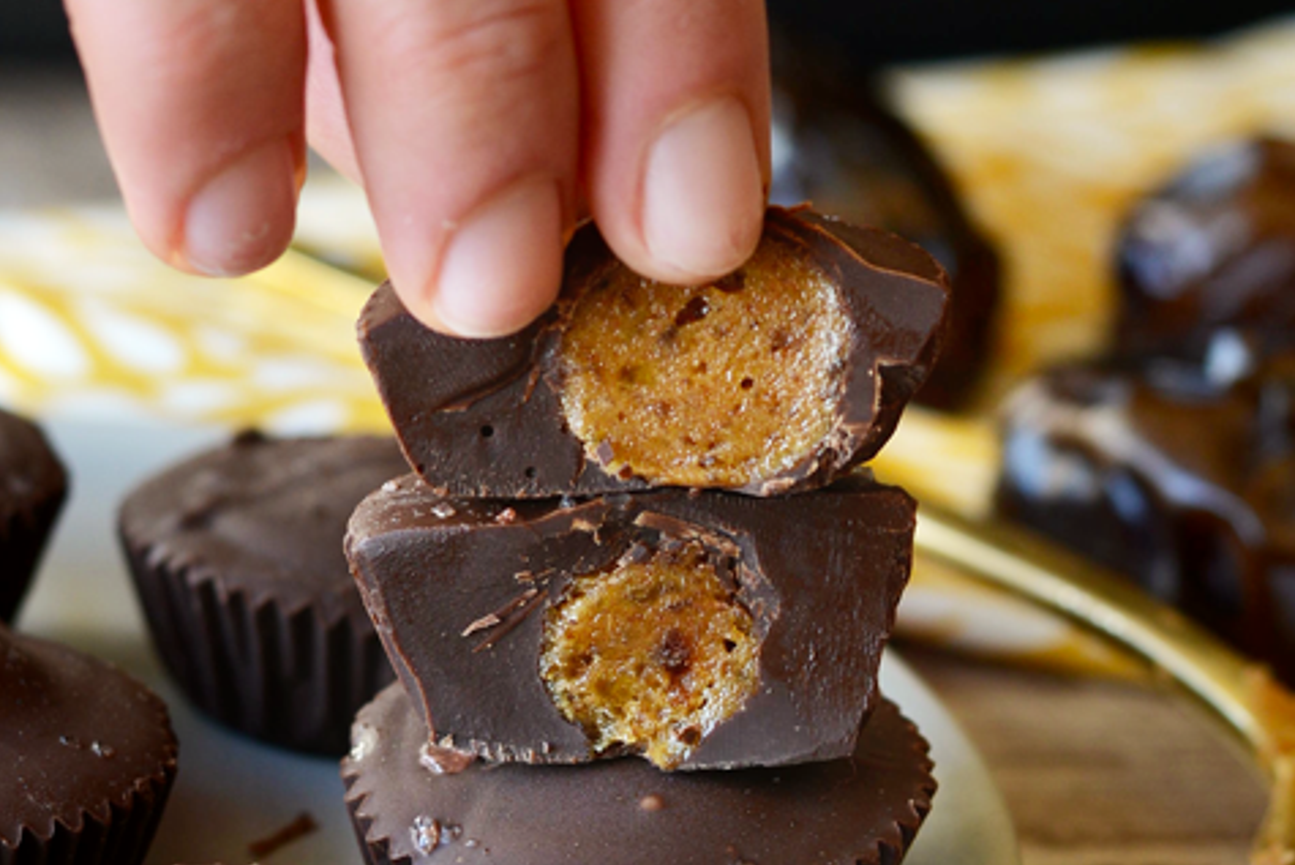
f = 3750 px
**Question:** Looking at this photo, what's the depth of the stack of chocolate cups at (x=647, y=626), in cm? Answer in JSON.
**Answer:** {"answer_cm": 29.3}

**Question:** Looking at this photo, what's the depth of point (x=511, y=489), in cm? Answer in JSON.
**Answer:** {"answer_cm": 28.8}

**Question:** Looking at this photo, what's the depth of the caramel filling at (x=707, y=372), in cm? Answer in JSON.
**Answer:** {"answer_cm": 28.6}

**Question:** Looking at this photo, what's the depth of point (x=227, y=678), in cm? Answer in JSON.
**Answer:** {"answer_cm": 35.6}

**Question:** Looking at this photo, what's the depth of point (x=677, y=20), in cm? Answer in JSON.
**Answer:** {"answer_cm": 27.1}

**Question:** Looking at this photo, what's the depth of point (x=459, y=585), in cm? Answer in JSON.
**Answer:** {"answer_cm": 28.9}

